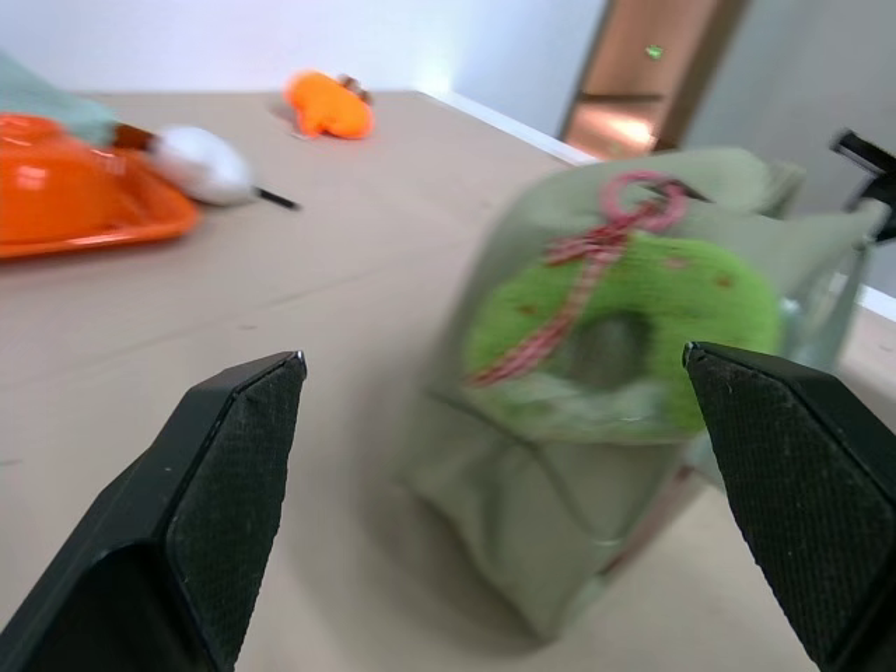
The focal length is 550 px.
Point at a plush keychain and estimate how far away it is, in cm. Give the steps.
Pixel: (328, 105)
Edge pixels: (288, 103), (369, 106)
Size in the image = √((369 - 288)² + (106 - 103)²) = 81 px
True size ≈ 8.7 cm
Distance = focal length × true size / size in the image = 550 × 8.7 / 81 = 59.1 cm
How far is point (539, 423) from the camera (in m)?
0.15
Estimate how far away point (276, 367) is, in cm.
9.4
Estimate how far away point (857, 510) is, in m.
0.06
